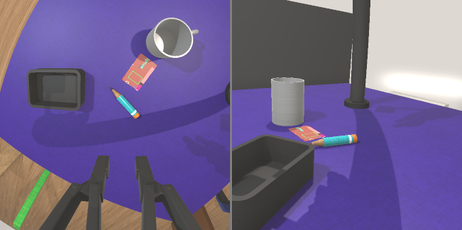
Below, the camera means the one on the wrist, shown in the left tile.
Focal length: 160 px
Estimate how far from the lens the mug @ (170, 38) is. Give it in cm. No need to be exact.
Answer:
35 centimeters
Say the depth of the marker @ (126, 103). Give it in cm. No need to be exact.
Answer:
40 centimeters
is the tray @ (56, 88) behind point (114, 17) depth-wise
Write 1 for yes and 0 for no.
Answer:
1
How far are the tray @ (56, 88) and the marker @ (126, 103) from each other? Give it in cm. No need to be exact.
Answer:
20 centimeters
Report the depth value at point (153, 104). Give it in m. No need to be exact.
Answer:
0.42 meters
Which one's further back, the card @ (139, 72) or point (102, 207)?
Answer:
point (102, 207)
